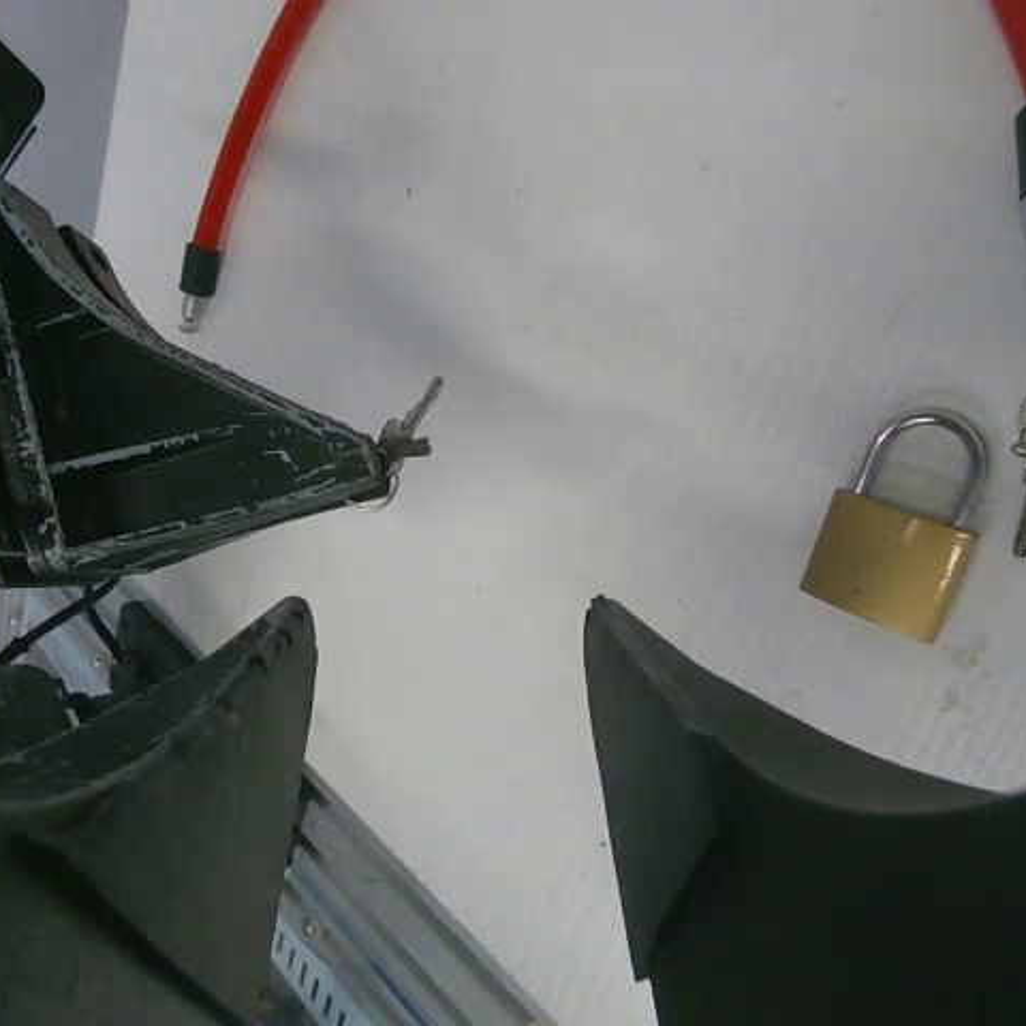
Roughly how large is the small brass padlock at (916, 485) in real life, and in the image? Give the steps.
True size ~ 5.7 cm
Opposite edges: (867, 618), (944, 412)
Size in pixels = sqrt((944 - 867)**2 + (618 - 412)**2) = 220 px
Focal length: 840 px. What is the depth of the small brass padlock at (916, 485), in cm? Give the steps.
Distance from the camera = focal length * true size / size in pixels = 840 * 5.7 / 220 = 21.8 cm
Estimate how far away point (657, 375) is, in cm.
27.6
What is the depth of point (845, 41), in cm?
23.1
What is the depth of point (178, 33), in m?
0.469
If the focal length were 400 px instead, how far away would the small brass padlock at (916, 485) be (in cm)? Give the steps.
Distance from the camera = focal length * true size / size in pixels = 400 * 5.7 / 220 = 10.4 cm
